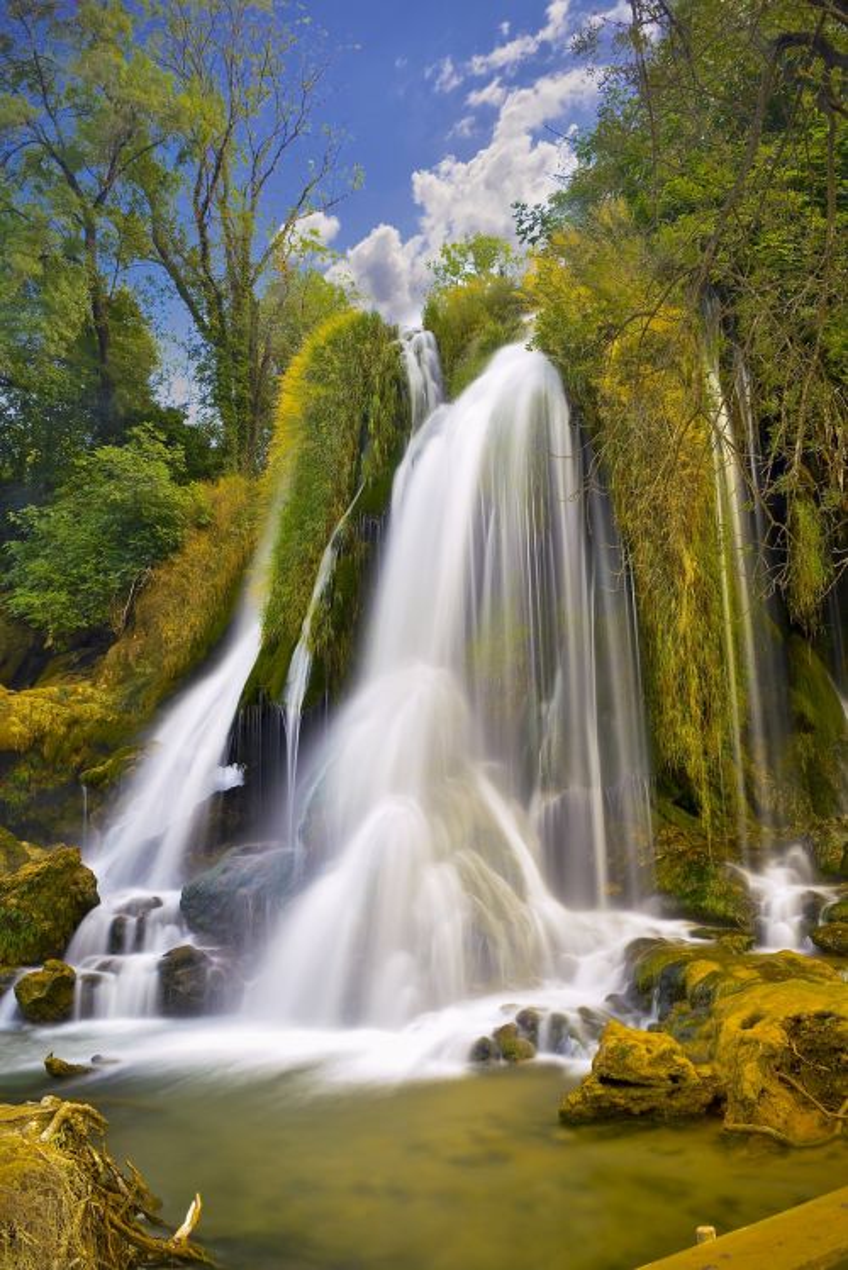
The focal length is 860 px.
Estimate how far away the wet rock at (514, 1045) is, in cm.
536.3
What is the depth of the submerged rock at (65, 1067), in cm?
545.7
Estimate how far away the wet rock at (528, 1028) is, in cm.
560.9
